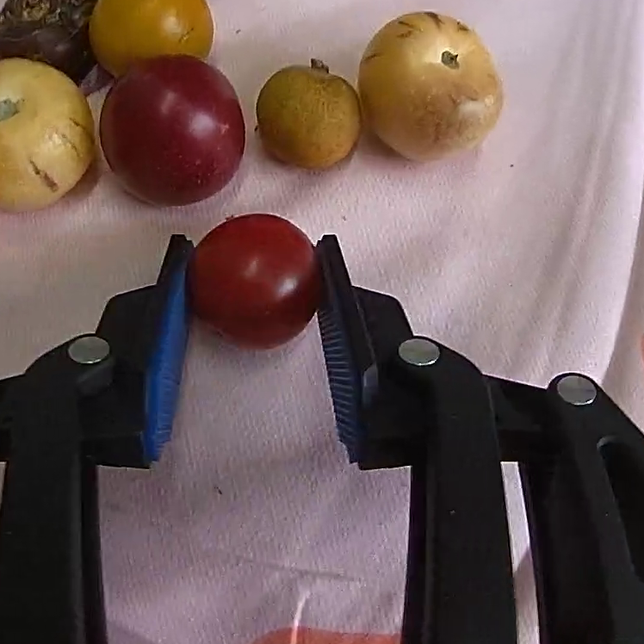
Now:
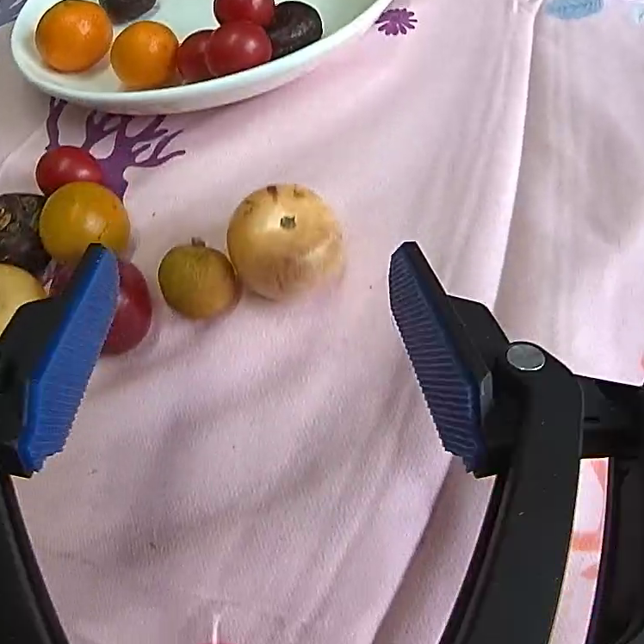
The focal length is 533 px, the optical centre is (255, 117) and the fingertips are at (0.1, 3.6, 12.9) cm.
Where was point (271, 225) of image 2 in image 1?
[431, 59]
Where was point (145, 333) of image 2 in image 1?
[231, 178]
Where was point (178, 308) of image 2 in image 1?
[280, 150]
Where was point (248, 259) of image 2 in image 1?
[394, 96]
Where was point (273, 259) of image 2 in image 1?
[433, 100]
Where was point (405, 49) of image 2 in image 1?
out of view
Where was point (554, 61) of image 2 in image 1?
out of view
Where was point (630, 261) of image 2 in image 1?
out of view
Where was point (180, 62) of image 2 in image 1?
out of view
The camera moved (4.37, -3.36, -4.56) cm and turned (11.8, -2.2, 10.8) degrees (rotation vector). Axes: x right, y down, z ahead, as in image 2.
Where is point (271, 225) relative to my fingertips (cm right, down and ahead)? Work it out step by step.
Same point in image 1: (431, 59)
Lens distortion: small
Without the rotation = (431, 59) rotated by (-11.8, 2.2, -10.8) degrees = (449, 134)
Parallax in x = 449 - 271 = 178 px
Pixels from centre = 449 - 255 = 194 px
Depth = (focal length * move right - pixels from centre * move ahead) / parallax = (533 * 4.37 - 194 * (-4.56)) / 178 = (2329.21 - (-884.64)) / 178 = 3213.85 / 178 = 18.1 cm
Right of the camera = (x - centre x) * depth / focal length = (271 - 255) * 18.1 / 533 = 0.5 cm
Down from the camera = (y - centre y) * depth / focal length = (225 - 117) * 18.1 / 533 = 3.7 cm
Offset = (right, down, depth) - fingertips = (0.5, 3.7, 18.1) - (0.1, 3.6, 12.9) = (0.4, 0.1, 5.2) cm
Between the fingers? no
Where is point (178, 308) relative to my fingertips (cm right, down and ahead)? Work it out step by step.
Same point in image 1: (280, 150)
Lens distortion: small
Without the rotation = (280, 150) rotated by (-11.8, 2.2, -10.8) degrees = (318, 255)
Parallax in x = 318 - 178 = 140 px
Pixels from centre = 318 - 255 = 63 px
Depth = (focal length * move right - pixels from centre * move ahead) / parallax = (533 * 4.37 - 63 * (-4.56)) / 140 = (2329.21 - (-287.28)) / 140 = 2616.49 / 140 = 18.7 cm
Right of the camera ≈ -2.9 cm
Down from the camera ≈ 7.1 cm
Offset = (right, down, depth) - fingertips = (-2.9, 7.1, 18.7) - (0.1, 3.6, 12.9) = (-3.0, 3.5, 5.8) cm
Between the fingers? no
